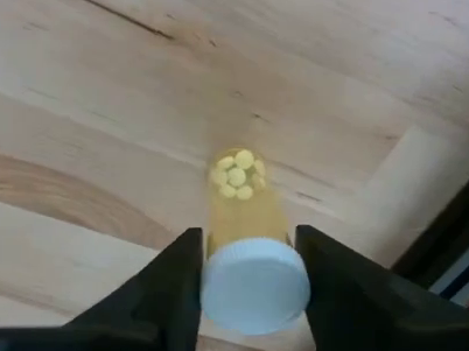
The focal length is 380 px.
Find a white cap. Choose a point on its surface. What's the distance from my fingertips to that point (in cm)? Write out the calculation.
Where the fingertips would meet: pixel (258, 248), depth ≈ 10.9 cm
White cap: pixel (254, 276), depth ≈ 8.7 cm
Forward = object depth − fingertip depth = 8.7 − 10.9 = -2.2 cm
Right of the fingertips ≈ -0.3 cm
Down from the fingertips ≈ 0.3 cm
Distance = √(forward² + right² + down²) = √((-2.2)² + (-0.3)² + 0.3²) = 2.2 cm
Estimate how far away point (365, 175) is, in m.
0.145
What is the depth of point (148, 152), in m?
0.140
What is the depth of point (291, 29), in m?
0.117
